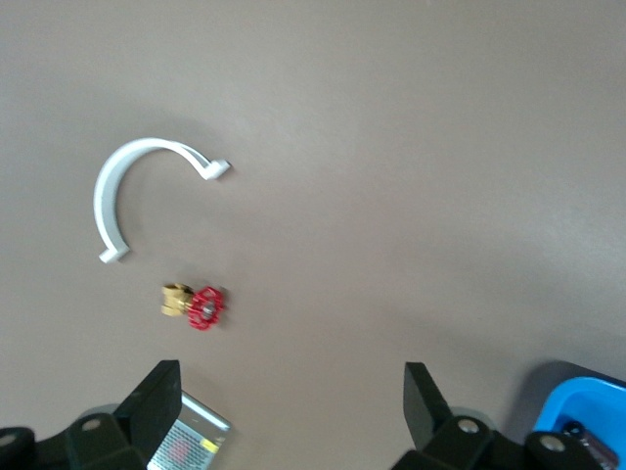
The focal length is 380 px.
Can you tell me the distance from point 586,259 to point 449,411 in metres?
0.362

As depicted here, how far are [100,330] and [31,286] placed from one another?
0.118 metres

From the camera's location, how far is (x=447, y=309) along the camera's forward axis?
0.420m

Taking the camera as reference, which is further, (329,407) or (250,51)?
(329,407)

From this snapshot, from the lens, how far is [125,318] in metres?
0.500

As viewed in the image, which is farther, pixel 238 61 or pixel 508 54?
pixel 238 61

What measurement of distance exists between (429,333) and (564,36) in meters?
0.329

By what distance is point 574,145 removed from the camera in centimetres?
37.6

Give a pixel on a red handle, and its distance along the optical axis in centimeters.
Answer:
(193, 305), 42.8 centimeters

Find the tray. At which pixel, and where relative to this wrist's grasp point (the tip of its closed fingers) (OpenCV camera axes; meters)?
(592, 401), offset (0.303, 0.110, 0.234)

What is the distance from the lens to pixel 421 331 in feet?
1.407

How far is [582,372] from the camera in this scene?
40.1 cm

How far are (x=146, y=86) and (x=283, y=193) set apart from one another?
0.211m

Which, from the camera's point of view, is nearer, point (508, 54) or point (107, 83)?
point (508, 54)

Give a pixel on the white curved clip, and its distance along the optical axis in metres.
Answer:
(106, 194), 0.463 metres

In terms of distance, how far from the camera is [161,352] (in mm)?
497

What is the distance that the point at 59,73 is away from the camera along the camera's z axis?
0.471 m

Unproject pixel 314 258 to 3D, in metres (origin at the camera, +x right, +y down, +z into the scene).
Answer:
(-0.002, 0.023, 0.441)

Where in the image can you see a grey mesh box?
[191,446]

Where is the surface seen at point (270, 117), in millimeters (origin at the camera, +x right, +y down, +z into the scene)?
(-52, -138, 429)

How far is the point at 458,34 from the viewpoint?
383 mm
